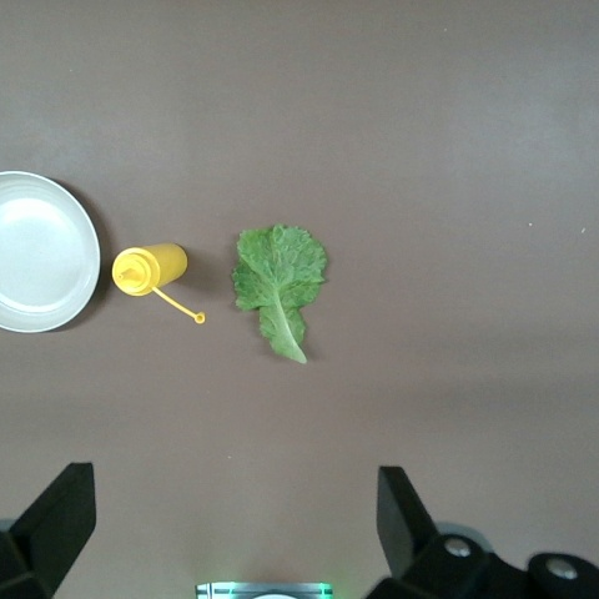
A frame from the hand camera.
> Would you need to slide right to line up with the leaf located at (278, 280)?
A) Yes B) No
A
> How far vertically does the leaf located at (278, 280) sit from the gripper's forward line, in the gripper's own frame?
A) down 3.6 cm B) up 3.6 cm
B
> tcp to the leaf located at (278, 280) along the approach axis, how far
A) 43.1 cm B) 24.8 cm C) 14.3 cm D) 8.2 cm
A
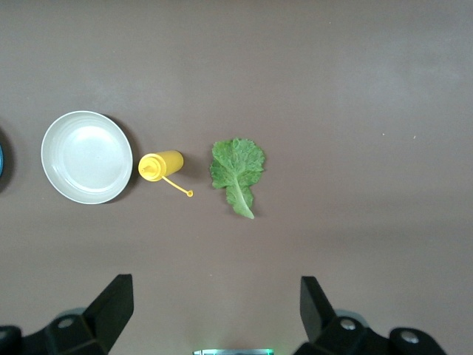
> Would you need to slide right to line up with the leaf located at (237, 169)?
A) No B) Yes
B
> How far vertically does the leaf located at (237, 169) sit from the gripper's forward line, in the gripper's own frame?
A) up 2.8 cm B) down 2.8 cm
A
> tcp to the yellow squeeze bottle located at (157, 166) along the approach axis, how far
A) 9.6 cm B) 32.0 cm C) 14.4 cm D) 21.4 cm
B
